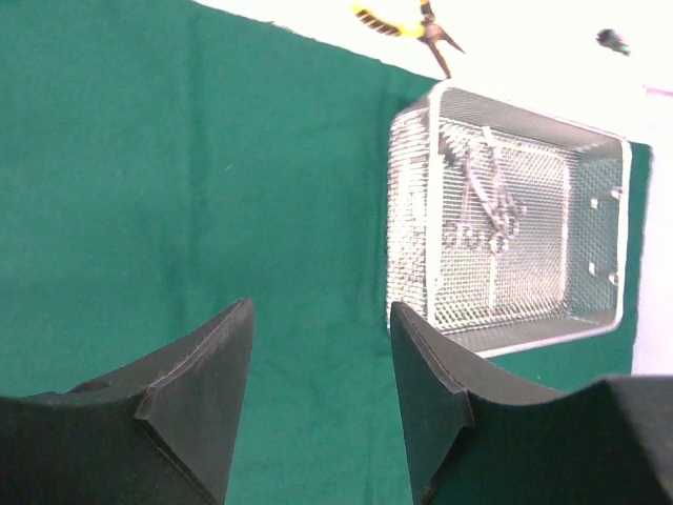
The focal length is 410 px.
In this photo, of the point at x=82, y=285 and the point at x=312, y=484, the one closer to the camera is the point at x=82, y=285.
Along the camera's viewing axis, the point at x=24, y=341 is 25.6 cm out.
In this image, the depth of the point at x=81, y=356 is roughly 27.3 cm.
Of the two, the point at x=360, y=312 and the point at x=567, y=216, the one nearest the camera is the point at x=360, y=312.
